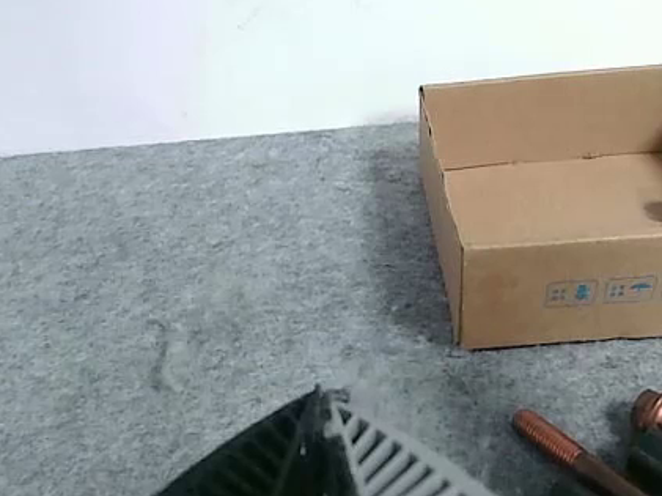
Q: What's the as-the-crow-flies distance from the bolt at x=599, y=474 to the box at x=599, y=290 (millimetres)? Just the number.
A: 71
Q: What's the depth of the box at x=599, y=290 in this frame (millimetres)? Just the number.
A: 261
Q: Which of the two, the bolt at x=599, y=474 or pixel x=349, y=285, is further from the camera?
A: pixel x=349, y=285
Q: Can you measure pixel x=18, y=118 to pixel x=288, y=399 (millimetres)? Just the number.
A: 298
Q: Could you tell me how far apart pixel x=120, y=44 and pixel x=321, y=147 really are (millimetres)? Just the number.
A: 132
